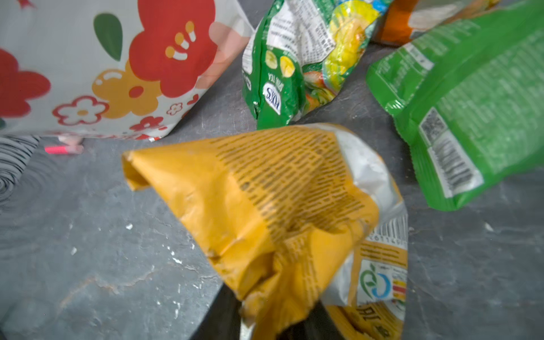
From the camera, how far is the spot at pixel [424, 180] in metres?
0.120 m
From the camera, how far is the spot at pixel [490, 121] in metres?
0.090 m
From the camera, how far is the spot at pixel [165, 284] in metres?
0.201 m
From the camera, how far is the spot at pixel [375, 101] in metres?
0.171 m
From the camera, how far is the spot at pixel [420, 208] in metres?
0.135 m
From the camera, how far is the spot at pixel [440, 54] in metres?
0.111 m
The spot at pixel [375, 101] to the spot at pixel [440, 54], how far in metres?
0.060 m
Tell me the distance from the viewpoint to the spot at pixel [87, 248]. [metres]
0.269 m
